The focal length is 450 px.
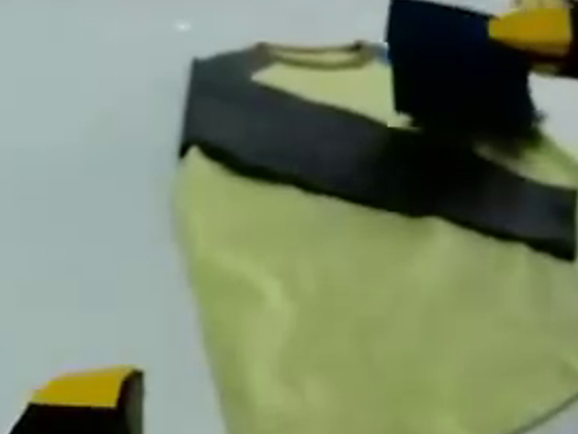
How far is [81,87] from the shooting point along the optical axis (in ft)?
1.269

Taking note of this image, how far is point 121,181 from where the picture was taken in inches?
11.34

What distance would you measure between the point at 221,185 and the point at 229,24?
1.198 ft

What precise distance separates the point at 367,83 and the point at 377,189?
0.622 ft

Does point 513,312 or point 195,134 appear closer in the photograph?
point 513,312

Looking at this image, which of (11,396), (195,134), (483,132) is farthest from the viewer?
(483,132)

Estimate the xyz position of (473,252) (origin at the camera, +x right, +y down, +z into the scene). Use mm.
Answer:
(113, 24, 263)

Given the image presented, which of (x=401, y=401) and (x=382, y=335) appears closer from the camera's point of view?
(x=401, y=401)

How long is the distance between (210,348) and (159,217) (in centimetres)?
9.7

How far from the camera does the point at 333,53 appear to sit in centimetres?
49.6

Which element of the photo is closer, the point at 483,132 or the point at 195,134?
the point at 195,134

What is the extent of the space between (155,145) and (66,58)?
0.720ft

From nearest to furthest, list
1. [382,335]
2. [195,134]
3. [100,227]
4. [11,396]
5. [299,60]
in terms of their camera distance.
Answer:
1. [11,396]
2. [382,335]
3. [100,227]
4. [195,134]
5. [299,60]

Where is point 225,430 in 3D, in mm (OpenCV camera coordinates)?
(-29, 88, 172)

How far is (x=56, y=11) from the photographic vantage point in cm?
57.0

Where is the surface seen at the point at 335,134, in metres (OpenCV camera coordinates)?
(0.036, -0.065, 0.351)

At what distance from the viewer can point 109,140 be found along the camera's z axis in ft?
1.059

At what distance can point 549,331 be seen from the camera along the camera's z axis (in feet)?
0.712

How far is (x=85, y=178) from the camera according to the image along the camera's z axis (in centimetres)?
28.6

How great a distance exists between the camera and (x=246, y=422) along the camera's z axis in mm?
173

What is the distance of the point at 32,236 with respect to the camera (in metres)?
0.240

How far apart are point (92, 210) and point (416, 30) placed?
0.225 meters

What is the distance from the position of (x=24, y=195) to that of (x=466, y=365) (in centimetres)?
28.4
